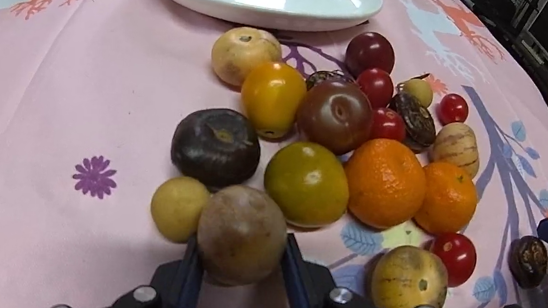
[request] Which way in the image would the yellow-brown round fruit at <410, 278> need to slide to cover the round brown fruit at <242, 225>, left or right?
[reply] left
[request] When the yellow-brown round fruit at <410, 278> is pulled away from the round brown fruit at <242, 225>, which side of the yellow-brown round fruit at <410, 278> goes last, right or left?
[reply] left
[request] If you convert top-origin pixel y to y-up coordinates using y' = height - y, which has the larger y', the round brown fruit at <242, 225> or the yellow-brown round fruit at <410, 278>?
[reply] the round brown fruit
